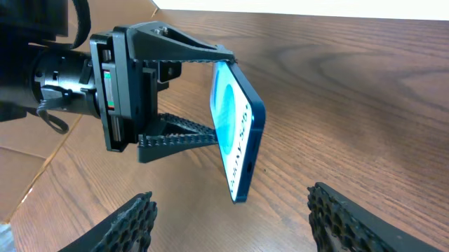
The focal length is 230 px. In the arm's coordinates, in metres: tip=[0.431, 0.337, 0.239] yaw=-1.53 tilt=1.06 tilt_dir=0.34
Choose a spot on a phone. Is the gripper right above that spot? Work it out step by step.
Phone: at (237, 107)
Where the gripper would land: (315, 245)
Gap right in the picture: about -0.001 m
Gap up in the picture: about 0.067 m
Picture right, in the arm's axes = (cos(yaw), sin(yaw)) = (cos(-1.53), sin(-1.53)) = (0.041, -0.999)
Picture up, in the arm's axes = (-sin(yaw), cos(yaw)) = (0.999, 0.041)
Move = gap right * picture right + gap up * picture up = -0.001 * (0.041, -0.999) + 0.067 * (0.999, 0.041) = (0.067, 0.004) m
Goal = tip + move = (0.431, 0.337) + (0.067, 0.004) = (0.498, 0.341) m
Length of the move = sqrt(0.067^2 + 0.004^2) = 0.067 m
Lined up (within 0.02 m)? 0.067 >= 0.02, so no
